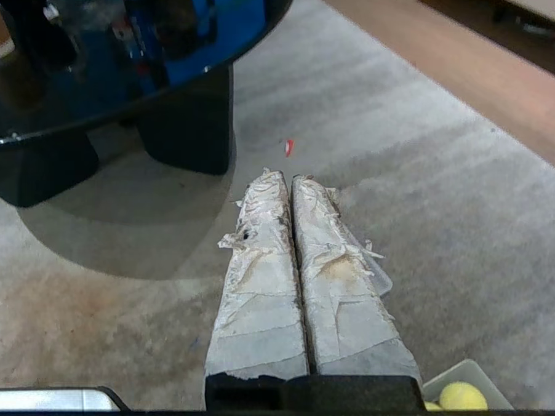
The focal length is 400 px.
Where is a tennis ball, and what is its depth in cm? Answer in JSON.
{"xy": [459, 396], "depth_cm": 60.0}
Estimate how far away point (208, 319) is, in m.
0.786
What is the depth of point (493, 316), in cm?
73.2
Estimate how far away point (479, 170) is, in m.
0.962
